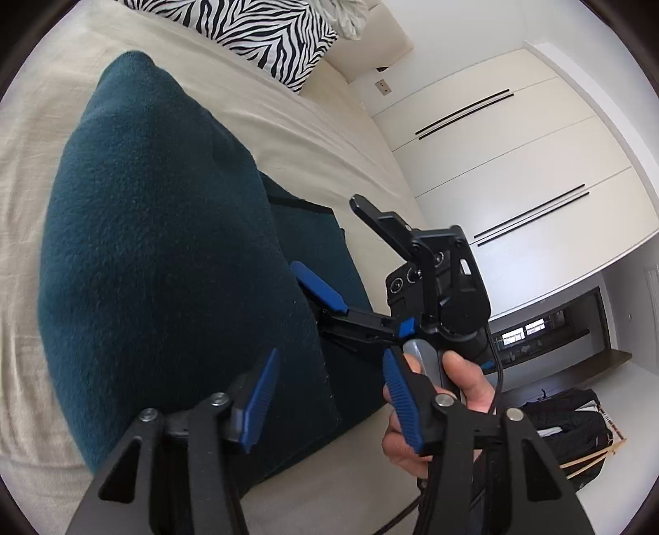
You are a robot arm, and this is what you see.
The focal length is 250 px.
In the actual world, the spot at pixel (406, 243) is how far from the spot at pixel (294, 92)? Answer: around 0.554 meters
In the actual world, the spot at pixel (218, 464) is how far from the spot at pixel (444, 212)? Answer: around 1.860 meters
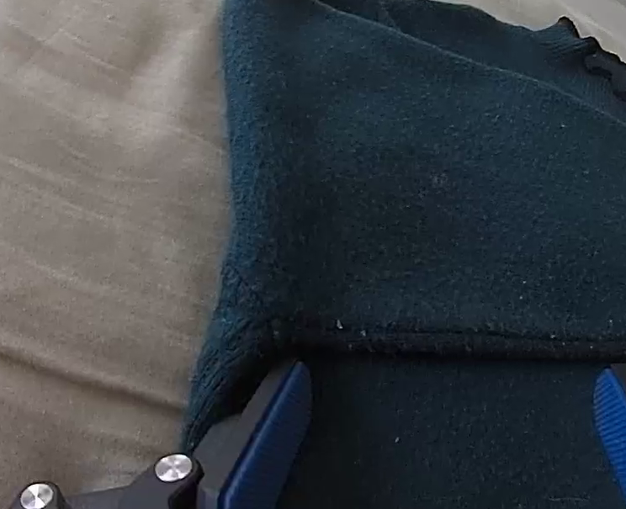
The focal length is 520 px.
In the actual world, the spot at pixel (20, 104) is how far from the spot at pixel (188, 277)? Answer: around 0.068 meters
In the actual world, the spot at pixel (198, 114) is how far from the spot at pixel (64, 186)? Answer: around 0.047 meters
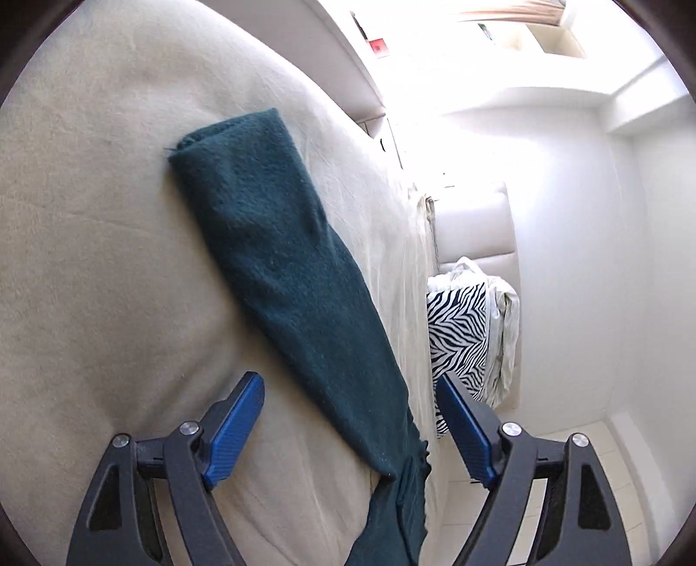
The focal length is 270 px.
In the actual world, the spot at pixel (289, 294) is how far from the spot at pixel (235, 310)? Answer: around 0.033 meters
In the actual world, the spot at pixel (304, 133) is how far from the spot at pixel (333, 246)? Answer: around 0.098 meters
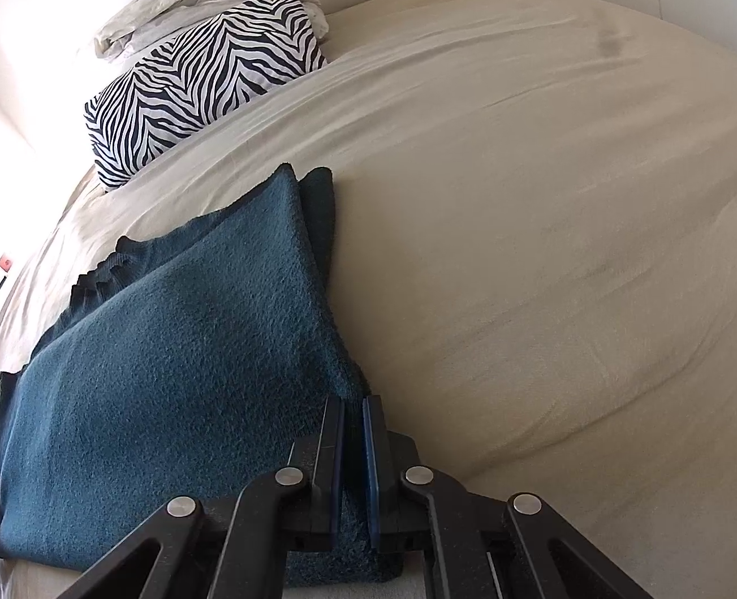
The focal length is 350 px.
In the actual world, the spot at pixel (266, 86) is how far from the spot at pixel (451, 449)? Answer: around 0.703 meters
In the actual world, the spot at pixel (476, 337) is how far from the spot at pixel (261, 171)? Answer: around 0.274 meters
